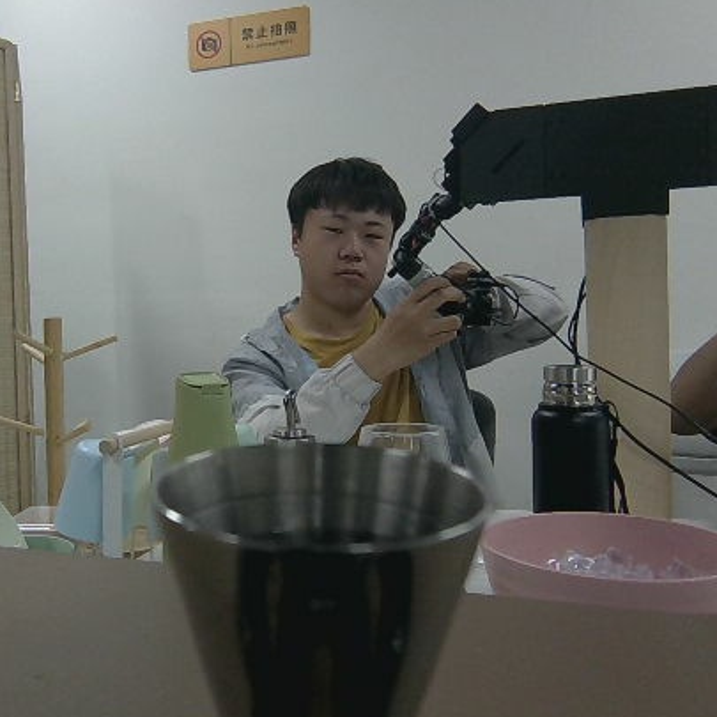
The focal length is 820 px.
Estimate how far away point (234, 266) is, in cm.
260.9
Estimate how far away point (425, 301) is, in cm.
126.3
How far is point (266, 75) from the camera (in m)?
2.55
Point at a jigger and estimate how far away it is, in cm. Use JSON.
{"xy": [317, 558], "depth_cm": 14.4}
